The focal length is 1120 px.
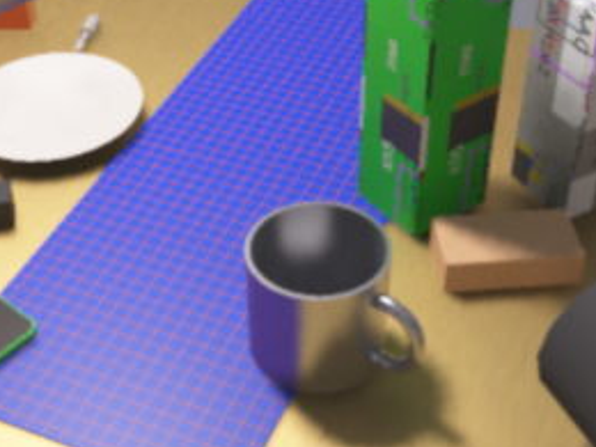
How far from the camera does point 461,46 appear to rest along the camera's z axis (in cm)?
72.8

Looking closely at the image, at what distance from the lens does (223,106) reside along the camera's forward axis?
37.04 inches

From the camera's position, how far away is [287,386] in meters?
0.706

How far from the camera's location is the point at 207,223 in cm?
82.7

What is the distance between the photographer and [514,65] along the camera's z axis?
0.987m

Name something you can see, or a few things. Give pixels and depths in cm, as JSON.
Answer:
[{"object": "mug", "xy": [324, 326], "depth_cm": 66.4}, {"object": "box", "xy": [432, 76], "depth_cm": 72.6}]
